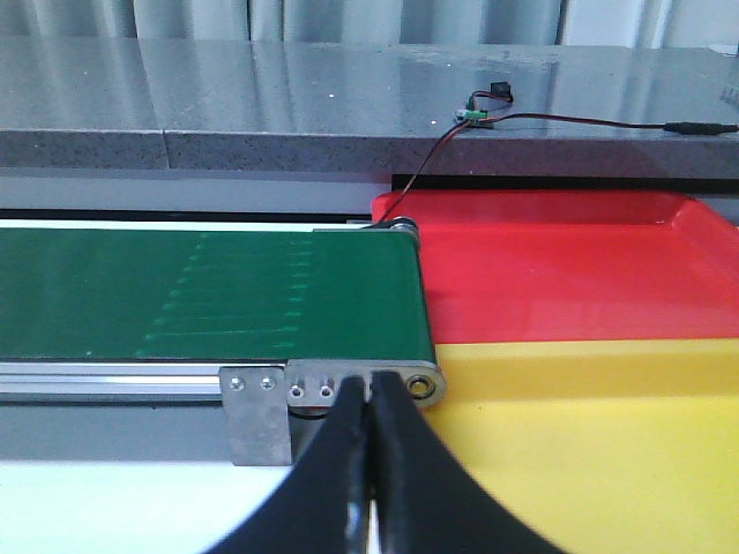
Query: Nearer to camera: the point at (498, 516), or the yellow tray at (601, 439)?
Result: Going with the point at (498, 516).
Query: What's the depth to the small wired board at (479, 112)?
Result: Its depth is about 568 millimeters.
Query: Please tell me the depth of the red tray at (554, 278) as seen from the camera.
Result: The red tray at (554, 278) sits about 499 millimeters away.
